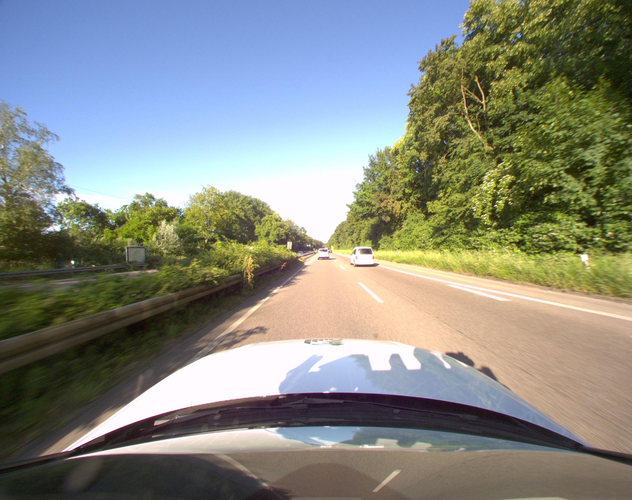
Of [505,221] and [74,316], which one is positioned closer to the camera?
[74,316]

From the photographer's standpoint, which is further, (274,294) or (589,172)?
(589,172)

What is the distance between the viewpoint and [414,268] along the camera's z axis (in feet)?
58.0

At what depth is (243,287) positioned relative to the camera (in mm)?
8151

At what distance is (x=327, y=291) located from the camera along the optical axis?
28.0ft

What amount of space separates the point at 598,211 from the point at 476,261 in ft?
16.1

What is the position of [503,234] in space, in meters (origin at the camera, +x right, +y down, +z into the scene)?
(11.29, -0.83, 14.57)

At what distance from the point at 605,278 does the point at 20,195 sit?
110 feet

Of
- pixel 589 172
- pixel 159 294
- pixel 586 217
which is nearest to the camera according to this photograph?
pixel 159 294

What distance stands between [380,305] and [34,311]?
241 inches

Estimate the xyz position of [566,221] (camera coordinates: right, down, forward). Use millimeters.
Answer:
(11113, -1220, 10694)

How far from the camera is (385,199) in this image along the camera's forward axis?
34.9 metres

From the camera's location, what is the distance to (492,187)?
1385 cm

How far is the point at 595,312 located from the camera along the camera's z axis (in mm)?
5347

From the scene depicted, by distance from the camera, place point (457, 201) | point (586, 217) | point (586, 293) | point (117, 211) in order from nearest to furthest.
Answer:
point (586, 293)
point (586, 217)
point (457, 201)
point (117, 211)

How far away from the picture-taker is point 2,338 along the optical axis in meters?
2.28

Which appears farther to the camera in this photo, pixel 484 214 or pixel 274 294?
pixel 484 214

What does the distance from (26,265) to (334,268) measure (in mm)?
22681

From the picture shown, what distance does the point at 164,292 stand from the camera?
4376mm

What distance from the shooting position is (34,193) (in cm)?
1743

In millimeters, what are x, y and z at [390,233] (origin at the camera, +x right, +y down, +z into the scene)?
(12402, -2691, 41883)

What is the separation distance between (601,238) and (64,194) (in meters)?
34.8

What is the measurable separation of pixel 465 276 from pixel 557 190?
210 inches
